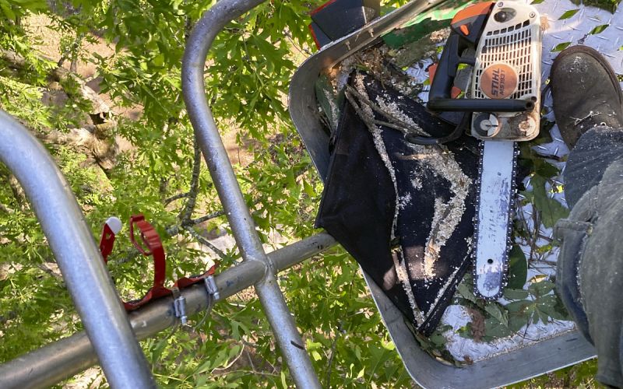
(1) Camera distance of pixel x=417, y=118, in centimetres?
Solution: Estimated at 171.5 cm.
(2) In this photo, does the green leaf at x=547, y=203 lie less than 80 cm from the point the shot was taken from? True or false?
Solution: False
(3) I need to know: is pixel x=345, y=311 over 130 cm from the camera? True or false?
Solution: True
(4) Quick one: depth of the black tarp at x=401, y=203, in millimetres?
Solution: Looks like 1721 mm.
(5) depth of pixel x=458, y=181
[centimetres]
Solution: 169.4 cm from the camera.
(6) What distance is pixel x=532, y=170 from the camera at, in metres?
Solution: The depth is 1.647 m.
